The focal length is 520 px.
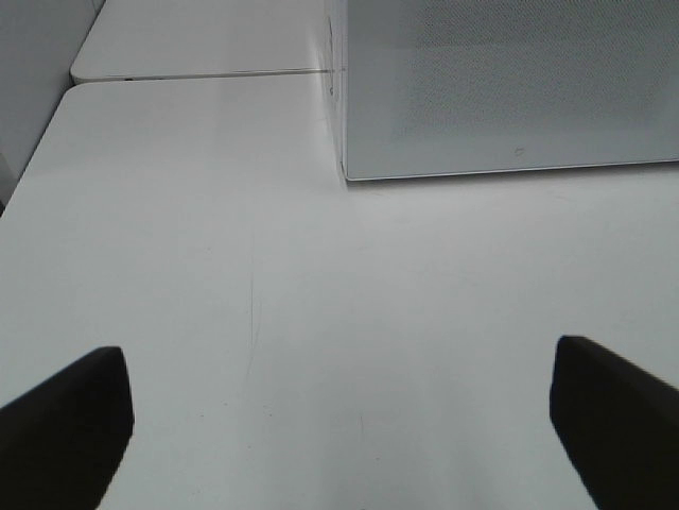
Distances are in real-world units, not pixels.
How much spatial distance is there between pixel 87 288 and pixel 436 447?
305 mm

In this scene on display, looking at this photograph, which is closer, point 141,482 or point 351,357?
point 141,482

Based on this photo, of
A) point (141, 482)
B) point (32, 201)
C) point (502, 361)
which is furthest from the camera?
point (32, 201)

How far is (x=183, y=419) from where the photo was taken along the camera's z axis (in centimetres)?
36.4

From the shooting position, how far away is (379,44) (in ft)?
1.29

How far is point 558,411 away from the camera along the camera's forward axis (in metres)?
0.12

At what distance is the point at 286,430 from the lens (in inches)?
14.06

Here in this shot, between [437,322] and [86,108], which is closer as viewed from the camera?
[437,322]

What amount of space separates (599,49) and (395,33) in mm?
165

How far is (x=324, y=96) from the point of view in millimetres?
625

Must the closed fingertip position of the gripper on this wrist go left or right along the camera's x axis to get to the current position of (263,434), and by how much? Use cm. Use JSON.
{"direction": "left", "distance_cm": 5.0}

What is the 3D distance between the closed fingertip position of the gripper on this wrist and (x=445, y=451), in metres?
0.26

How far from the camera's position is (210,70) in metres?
0.67

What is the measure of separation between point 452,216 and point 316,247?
13.0 cm

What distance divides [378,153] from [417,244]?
0.293ft

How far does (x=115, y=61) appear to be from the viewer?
2.258ft

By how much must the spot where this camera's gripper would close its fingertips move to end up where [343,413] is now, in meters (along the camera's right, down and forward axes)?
(0.004, 0.094, 0.243)

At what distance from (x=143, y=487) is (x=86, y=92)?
482 mm

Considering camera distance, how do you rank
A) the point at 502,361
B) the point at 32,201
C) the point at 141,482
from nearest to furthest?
the point at 141,482, the point at 502,361, the point at 32,201

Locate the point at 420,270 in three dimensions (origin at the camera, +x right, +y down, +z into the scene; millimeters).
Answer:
(71, 33, 446)

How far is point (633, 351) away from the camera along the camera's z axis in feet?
1.29

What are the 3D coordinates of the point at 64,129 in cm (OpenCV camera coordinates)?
(-30.6, -11.5, 59.1)

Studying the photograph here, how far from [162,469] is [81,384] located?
282 mm

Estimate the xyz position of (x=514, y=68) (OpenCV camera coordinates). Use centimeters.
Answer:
(14.1, -13.0, 42.1)

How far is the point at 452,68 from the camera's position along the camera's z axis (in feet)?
1.36

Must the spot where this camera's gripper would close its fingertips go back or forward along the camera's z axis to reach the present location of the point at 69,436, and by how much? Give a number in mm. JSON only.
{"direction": "back", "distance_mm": 26}

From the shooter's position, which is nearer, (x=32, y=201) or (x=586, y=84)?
(x=586, y=84)
